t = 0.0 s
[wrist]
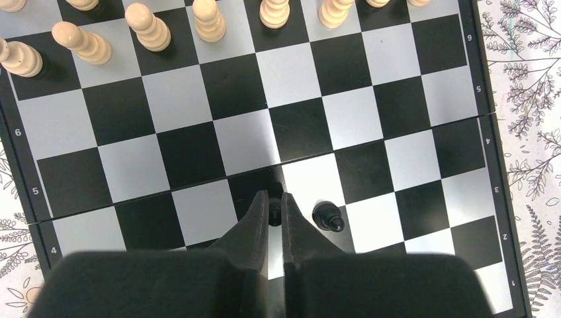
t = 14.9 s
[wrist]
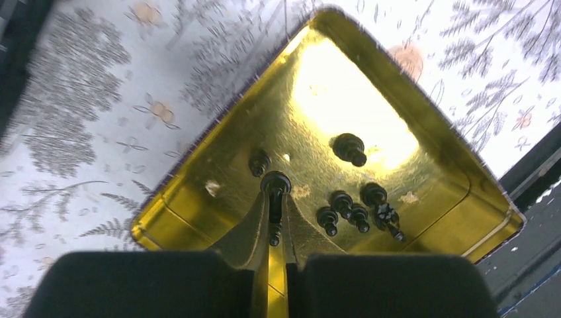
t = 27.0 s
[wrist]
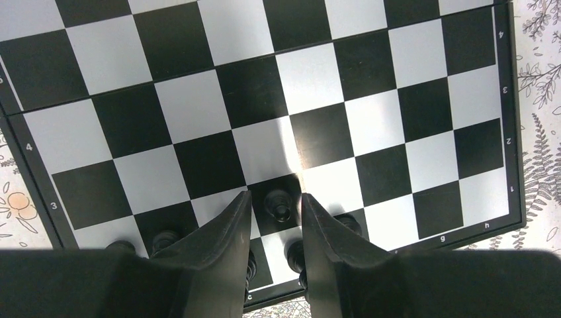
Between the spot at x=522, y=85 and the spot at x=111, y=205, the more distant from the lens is the spot at x=522, y=85.
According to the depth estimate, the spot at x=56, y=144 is 14 centimetres from the camera.
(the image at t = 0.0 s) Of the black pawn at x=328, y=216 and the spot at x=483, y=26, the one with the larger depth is the spot at x=483, y=26.
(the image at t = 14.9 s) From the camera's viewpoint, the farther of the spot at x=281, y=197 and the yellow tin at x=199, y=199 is the yellow tin at x=199, y=199.
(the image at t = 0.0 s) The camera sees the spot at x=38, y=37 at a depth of 15 centimetres.
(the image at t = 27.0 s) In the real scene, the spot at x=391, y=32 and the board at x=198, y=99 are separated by 11 centimetres, point to point.
